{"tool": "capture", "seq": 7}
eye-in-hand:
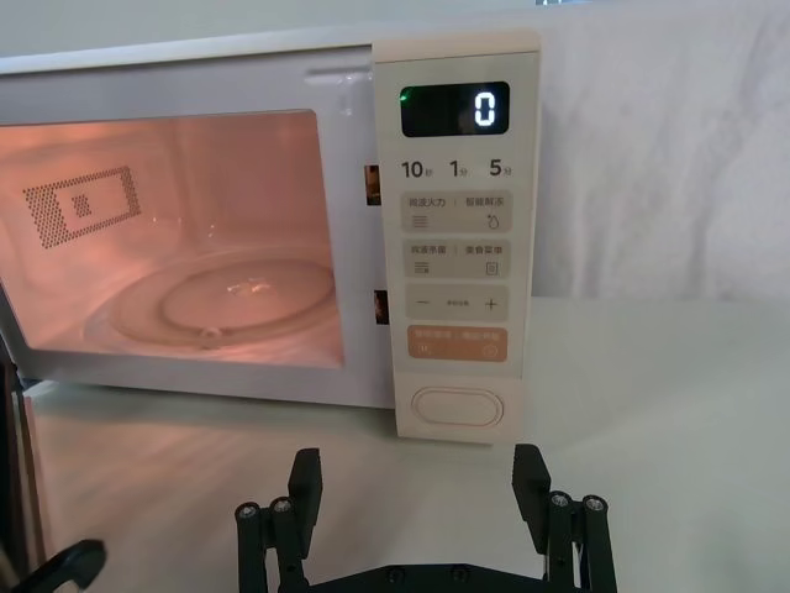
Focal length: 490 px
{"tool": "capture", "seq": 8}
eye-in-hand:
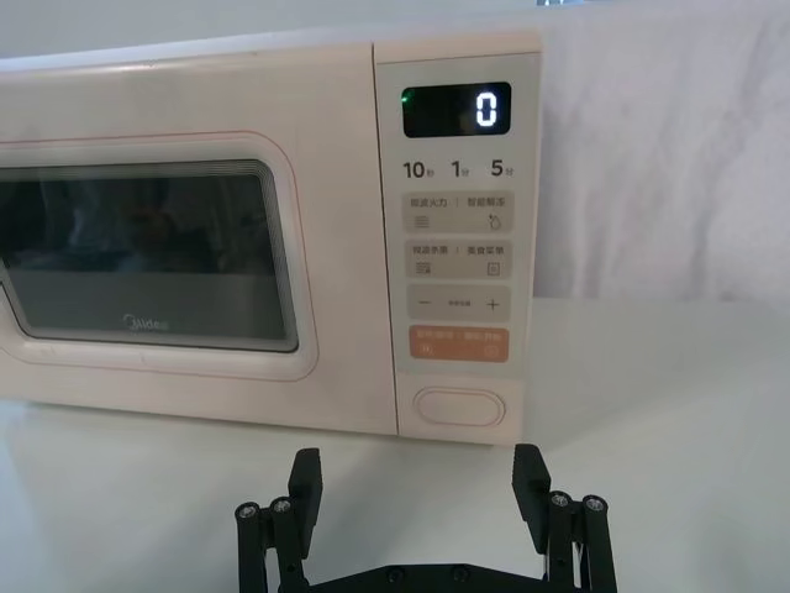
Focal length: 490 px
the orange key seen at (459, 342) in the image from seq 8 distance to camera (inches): 11.3
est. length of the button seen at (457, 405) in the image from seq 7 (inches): 2.3
